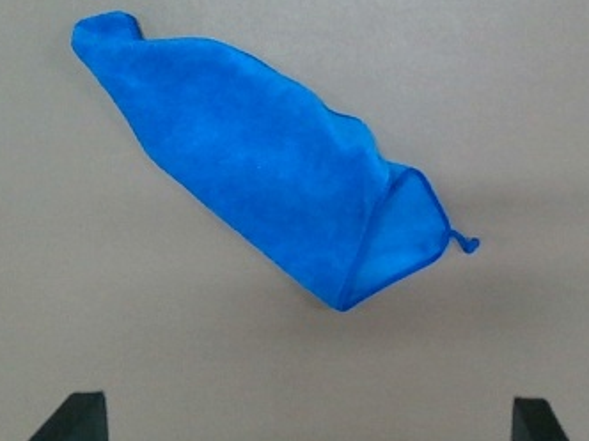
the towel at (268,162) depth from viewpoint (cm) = 55.5
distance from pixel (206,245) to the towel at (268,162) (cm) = 9.0
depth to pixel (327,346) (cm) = 59.1
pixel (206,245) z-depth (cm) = 58.4
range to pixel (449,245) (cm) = 56.4
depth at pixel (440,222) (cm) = 55.7
